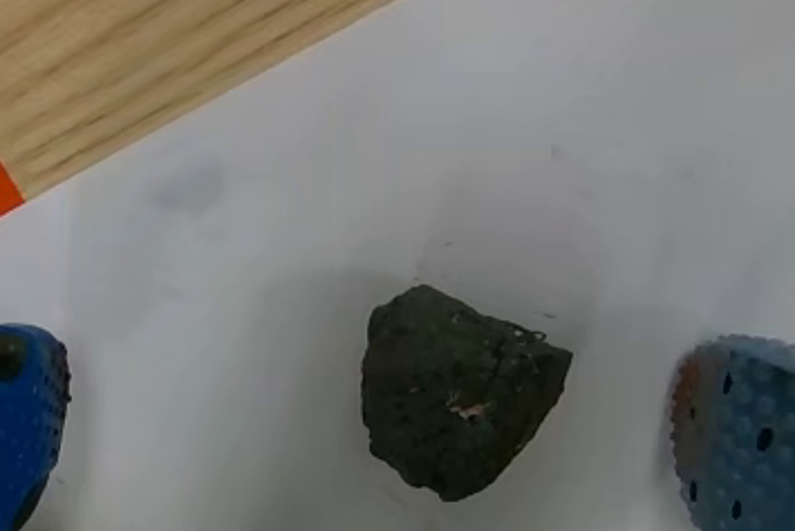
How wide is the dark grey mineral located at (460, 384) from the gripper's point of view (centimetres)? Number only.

2.3

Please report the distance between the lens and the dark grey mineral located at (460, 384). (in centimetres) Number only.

10.1

